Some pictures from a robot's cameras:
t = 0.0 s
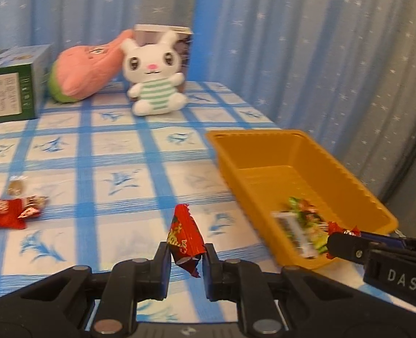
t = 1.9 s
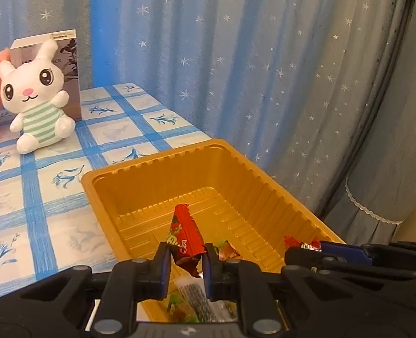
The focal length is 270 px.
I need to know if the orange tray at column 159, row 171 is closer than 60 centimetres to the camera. yes
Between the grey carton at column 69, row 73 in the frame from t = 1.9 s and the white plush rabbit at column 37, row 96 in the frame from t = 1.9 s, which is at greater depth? grey carton
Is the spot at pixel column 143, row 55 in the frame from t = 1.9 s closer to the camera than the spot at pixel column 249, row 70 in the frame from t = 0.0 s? yes
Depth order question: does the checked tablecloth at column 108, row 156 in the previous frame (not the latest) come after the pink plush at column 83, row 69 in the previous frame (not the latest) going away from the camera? no
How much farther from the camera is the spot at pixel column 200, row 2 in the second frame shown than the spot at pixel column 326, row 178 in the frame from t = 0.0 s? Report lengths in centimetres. 22
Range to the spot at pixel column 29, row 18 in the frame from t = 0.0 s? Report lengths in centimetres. 65
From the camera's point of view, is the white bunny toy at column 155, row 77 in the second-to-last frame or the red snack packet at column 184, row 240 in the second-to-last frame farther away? white bunny toy
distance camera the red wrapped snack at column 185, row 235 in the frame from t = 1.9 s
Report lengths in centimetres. 14
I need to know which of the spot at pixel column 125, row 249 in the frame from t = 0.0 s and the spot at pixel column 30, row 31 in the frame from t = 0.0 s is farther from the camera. spot at pixel column 30, row 31 in the frame from t = 0.0 s
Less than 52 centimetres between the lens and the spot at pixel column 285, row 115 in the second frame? no
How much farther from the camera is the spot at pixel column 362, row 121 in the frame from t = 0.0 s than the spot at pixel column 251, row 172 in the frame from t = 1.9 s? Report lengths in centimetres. 74
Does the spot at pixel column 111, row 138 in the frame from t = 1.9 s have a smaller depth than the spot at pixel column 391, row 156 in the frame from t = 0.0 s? yes
